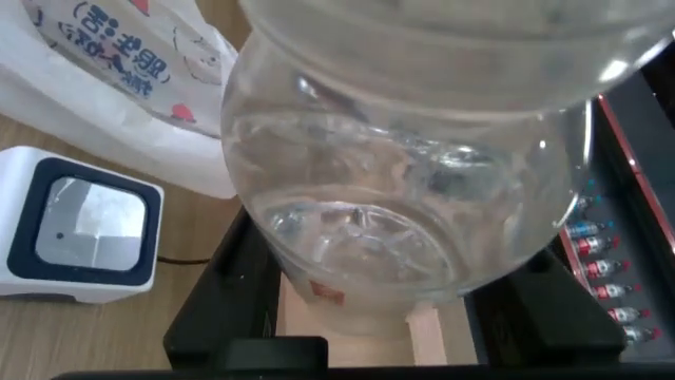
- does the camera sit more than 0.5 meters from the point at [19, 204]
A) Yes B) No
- B) No
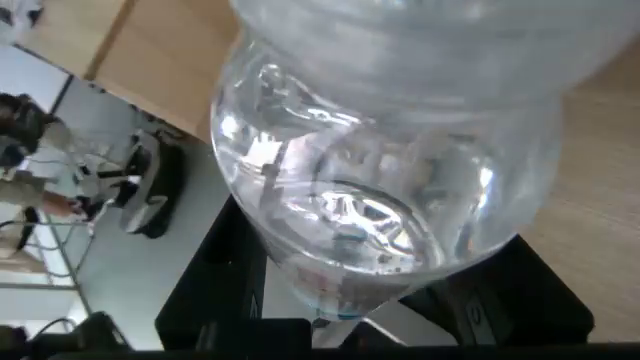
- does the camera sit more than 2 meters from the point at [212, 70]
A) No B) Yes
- A) No
